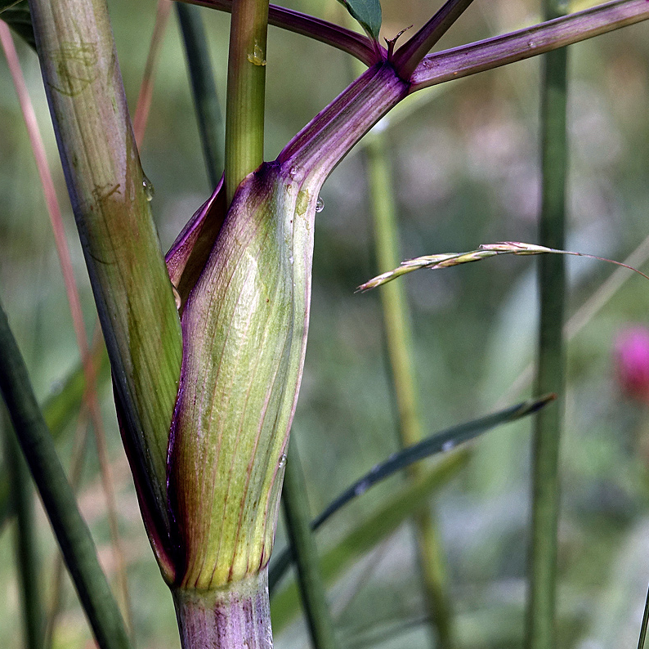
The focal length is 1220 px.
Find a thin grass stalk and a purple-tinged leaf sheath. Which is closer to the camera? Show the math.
Thin grass stalk: pixel (9, 373), depth ≈ 18.9 cm
Purple-tinged leaf sheath: pixel (242, 381), depth ≈ 15.0 cm
Compare the depths: 15.0 < 18.9
Answer: purple-tinged leaf sheath
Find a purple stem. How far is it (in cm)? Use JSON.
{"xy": [276, 14], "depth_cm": 15.9}
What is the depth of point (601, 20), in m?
0.154
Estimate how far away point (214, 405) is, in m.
0.150
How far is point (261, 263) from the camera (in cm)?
15.1
